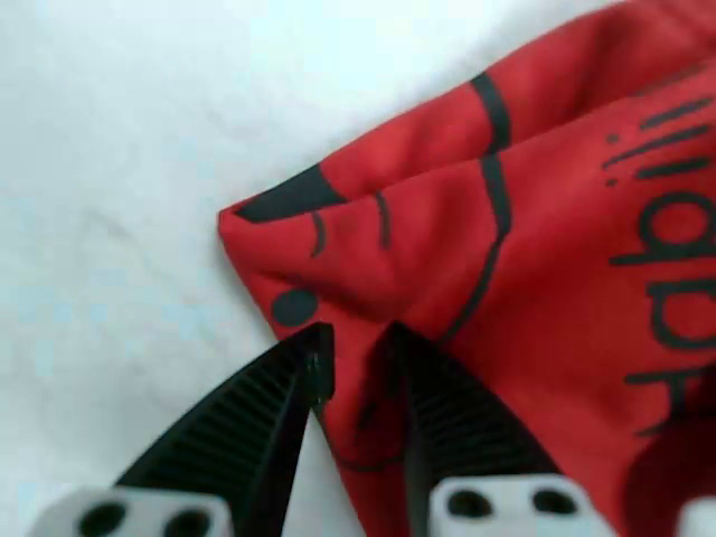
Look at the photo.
Question: Estimate depth: point 28,451. In millimeters, please. Reply in plain English.
Answer: The depth is 134 millimetres.

Question: How far away does point 48,30 sit from the point where this was shot? In millimeters, please. Reply in plain English.
Answer: About 112 millimetres from the camera.

Question: How far is point 28,451 to point 474,393? In millimeters, please. Reply in plain English.
Answer: The distance is about 117 millimetres.

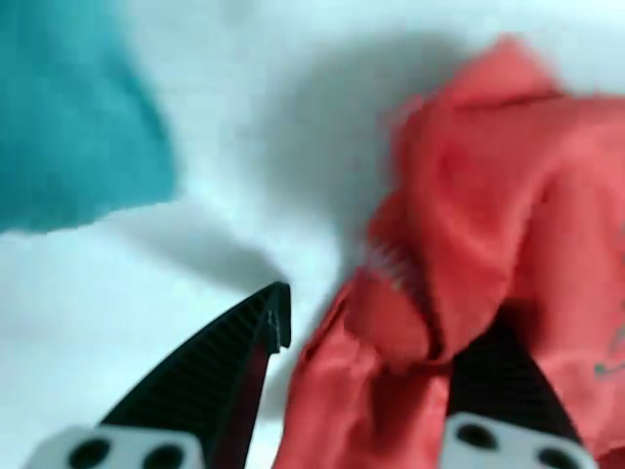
Question: Estimate depth: point 163,373. In millimeters, please. Reply in plain English.
Answer: The depth is 92 millimetres.

Question: How far away does point 140,411 sit from the point where this was shot? In millimeters, please. Reply in plain English.
Answer: About 84 millimetres from the camera.

Question: How far is point 222,408 to point 165,423? In millimeters, please. Reply in plain English.
Answer: The distance is about 10 millimetres.

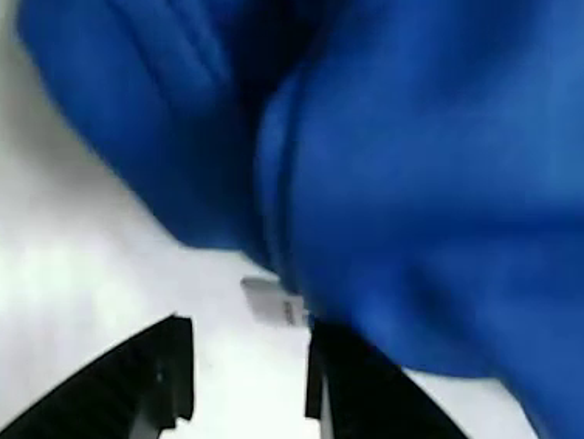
Question: Estimate depth: point 137,388. In millimeters, please. Reply in plain English.
Answer: The depth is 108 millimetres.

Question: How far away does point 250,326 sit from the point where this was shot? In millimeters, please. Reply in plain English.
Answer: About 152 millimetres from the camera.

Question: How far is point 19,210 to point 250,326? In millimeters, please. Reply in plain English.
Answer: The distance is about 54 millimetres.

